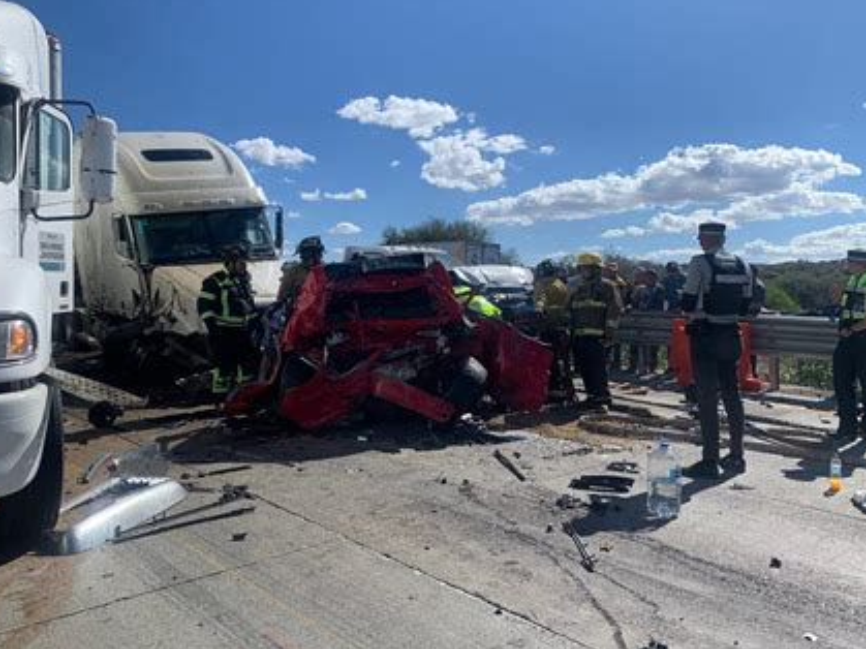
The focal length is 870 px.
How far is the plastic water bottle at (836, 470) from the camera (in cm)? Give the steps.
Edge pixels: (837, 452), (834, 495)
Physical size ≈ 30.7 cm
Size in pixels = √((837 − 834)² + (495 − 452)²) = 43 px
Depth = focal length × physical size / size in pixels = 870 × 30.7 / 43 = 621.1 cm
